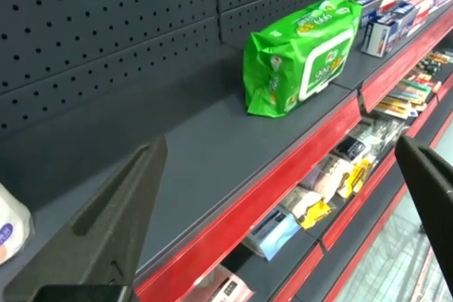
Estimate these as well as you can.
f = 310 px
How much jaw opening does the green wipes pack require?
[1] 2.3cm [2] 10.6cm [3] 5.0cm [4] 1.1cm
Answer: 2
